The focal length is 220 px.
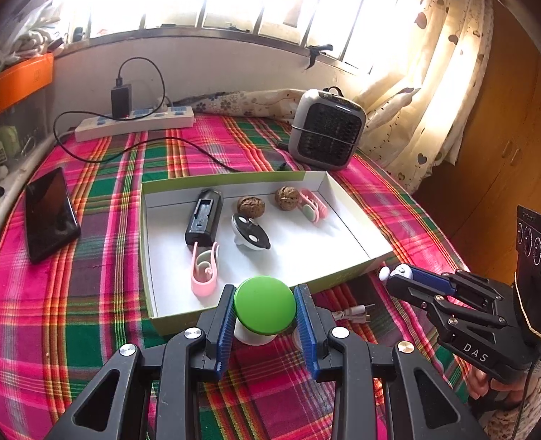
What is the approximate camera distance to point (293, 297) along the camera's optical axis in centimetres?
10.7

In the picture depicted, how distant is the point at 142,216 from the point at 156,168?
0.419 ft

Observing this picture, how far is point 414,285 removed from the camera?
0.141 meters

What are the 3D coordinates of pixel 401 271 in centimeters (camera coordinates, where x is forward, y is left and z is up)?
(15.9, -11.1, -4.2)

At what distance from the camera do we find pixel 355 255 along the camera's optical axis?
24.4cm

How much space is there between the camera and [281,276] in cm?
20.0

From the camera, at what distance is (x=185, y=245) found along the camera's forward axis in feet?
0.644

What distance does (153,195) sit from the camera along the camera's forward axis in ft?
0.692

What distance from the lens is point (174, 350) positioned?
6.3 centimetres

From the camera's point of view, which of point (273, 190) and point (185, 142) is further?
point (185, 142)

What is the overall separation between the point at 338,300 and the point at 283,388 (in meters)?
0.101

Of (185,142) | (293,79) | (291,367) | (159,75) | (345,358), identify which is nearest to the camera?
(345,358)

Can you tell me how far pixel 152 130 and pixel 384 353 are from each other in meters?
0.460

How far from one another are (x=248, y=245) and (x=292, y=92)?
0.441m

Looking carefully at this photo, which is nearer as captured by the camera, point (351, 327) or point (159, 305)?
point (159, 305)

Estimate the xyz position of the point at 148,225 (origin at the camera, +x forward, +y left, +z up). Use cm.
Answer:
(20.0, 12.4, -0.4)

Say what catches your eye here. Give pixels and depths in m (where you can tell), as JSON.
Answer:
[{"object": "open box", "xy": [351, 274], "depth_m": 0.201}, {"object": "cable", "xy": [351, 315]}, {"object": "heater", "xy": [326, 131], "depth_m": 0.333}, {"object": "small white-based gadget", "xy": [264, 306], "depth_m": 0.101}, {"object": "black-and-white disc", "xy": [251, 236], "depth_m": 0.198}, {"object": "phone", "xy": [50, 213]}]

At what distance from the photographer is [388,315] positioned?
196 millimetres
